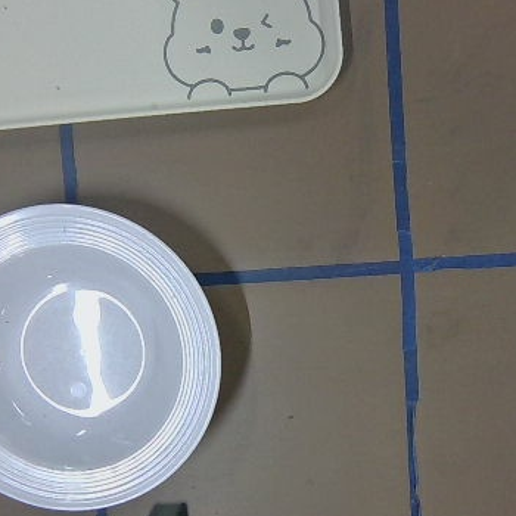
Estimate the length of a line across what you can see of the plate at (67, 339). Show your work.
Physical size ≈ 22.5 cm
Edge pixels: (67, 205), (67, 509)
Size in pixels = 509 - 205 = 304 px
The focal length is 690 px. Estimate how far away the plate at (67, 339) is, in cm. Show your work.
Depth = focal length · physical size / size in pixels = 690 · 22.5 / 304 = 51.1 cm
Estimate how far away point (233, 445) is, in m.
0.530
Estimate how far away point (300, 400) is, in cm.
52.4
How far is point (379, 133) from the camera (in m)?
0.498
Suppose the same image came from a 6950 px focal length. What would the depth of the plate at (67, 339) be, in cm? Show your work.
Depth = focal length · physical size / size in pixels = 6950 · 22.5 / 304 = 514.4 cm
